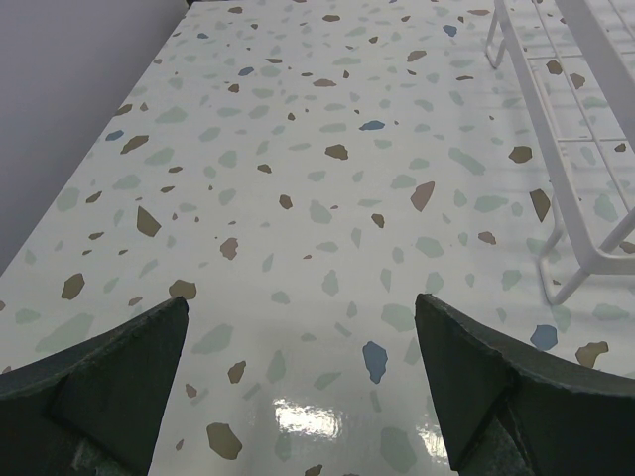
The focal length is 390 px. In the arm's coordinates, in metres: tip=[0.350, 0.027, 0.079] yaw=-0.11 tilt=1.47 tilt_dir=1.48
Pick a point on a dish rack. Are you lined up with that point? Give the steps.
Dish rack: at (600, 52)
Going straight down, the gripper lands at: (323, 364)
Error right in the image ≈ 0.130 m
Error up in the image ≈ 0.090 m
Image right, in the arm's axes = (cos(yaw), sin(yaw)) = (cos(-0.11), sin(-0.11)) = (0.994, -0.110)
Image up, in the arm's axes = (-sin(yaw), cos(yaw)) = (0.110, 0.994)
Move = error right × image right + error up × image up = 0.130 × (0.994, -0.110) + 0.090 × (0.110, 0.994) = (0.139, 0.075) m
Target = tip + move = (0.350, 0.027) + (0.139, 0.075) = (0.489, 0.102) m
Distance to move = √(0.139² + 0.075²) = 0.158 m
Lined up (within 0.02 m)? 0.158 ≥ 0.02, so no
